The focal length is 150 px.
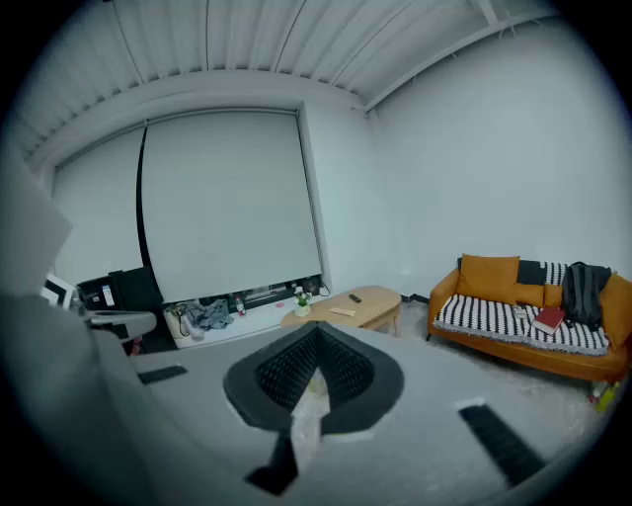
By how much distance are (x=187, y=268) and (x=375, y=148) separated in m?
2.58

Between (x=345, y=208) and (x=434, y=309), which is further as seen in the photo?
(x=345, y=208)

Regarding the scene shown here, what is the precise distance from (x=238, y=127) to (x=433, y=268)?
267.1 cm

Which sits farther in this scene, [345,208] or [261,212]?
[345,208]

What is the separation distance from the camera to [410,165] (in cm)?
146.5

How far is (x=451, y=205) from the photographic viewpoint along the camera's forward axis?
3.858ft

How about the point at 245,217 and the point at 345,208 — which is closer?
the point at 245,217

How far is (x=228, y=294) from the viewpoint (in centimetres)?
133.5

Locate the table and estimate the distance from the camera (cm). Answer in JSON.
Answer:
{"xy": [355, 300], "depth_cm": 119.7}

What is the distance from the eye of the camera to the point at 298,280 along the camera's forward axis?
1.66m

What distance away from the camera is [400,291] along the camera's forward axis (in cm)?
187.3

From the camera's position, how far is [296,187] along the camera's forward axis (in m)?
1.48

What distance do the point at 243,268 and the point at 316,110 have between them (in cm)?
191.1

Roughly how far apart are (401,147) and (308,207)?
4.527ft

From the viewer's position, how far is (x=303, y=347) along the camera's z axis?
0.09m

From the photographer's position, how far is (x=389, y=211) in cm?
179.1

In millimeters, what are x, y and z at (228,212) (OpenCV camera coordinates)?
(-829, -323, 1254)

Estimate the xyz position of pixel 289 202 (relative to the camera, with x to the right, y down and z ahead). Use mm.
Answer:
(-280, -461, 1461)
